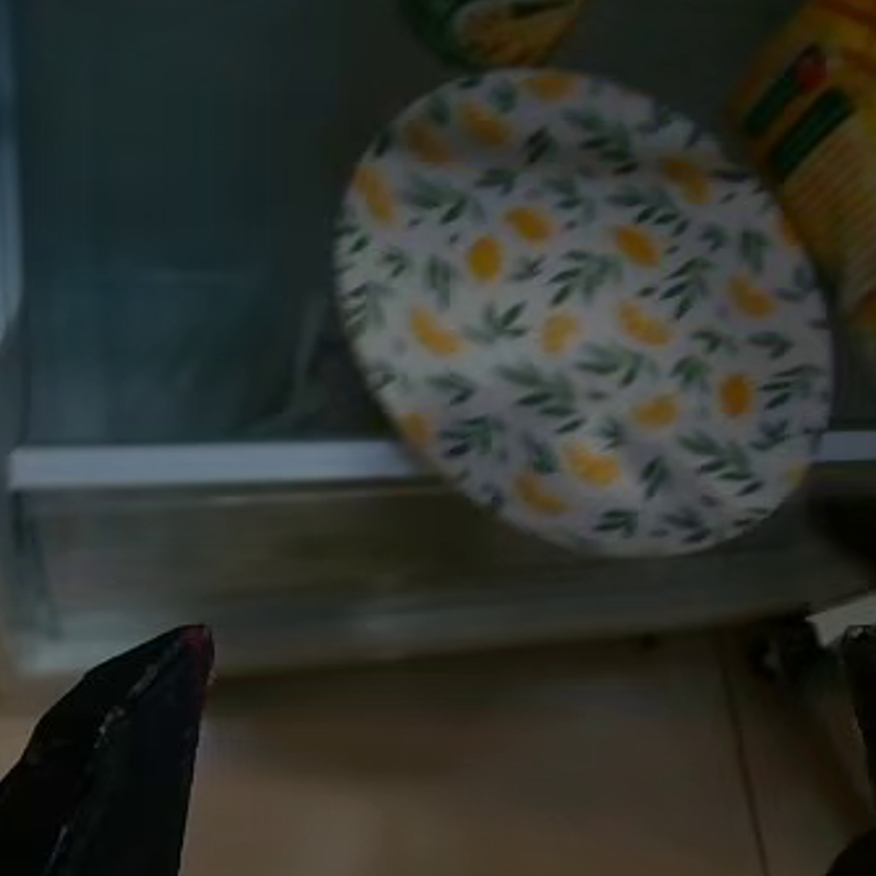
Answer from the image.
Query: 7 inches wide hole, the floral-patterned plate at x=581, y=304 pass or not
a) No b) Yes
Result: b) Yes
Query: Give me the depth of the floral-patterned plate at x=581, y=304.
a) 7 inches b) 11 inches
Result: b) 11 inches
